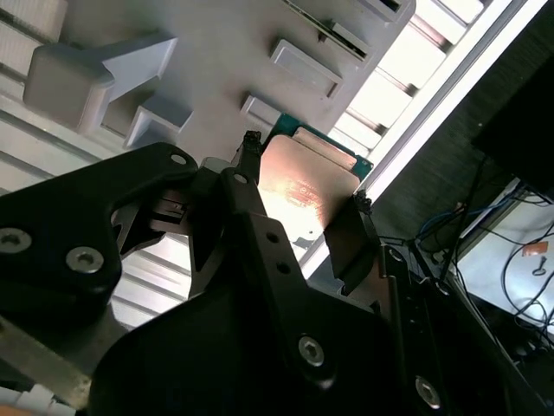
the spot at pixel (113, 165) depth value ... 9.0 centimeters
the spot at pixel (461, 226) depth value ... 111.4 centimeters
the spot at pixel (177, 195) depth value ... 10.0 centimeters
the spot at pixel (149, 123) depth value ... 28.8 centimeters
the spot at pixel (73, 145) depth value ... 30.8 centimeters
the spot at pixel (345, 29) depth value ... 23.5 centimeters
